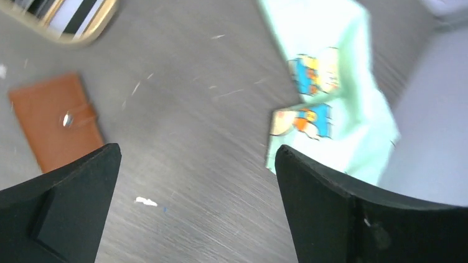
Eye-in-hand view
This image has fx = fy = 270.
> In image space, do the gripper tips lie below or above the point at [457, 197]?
The gripper tips appear above the point at [457, 197] in the camera image.
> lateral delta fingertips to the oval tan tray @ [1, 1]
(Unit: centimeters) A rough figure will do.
Maybe 21 centimeters to the left.
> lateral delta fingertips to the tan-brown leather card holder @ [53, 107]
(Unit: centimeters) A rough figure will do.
Maybe 17 centimeters to the left.
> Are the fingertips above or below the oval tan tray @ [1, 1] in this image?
The fingertips appear below the oval tan tray @ [1, 1] in the image.
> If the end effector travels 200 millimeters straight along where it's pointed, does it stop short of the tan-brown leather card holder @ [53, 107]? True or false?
false
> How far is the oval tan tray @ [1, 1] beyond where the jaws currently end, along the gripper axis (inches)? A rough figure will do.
Something like 8 inches.
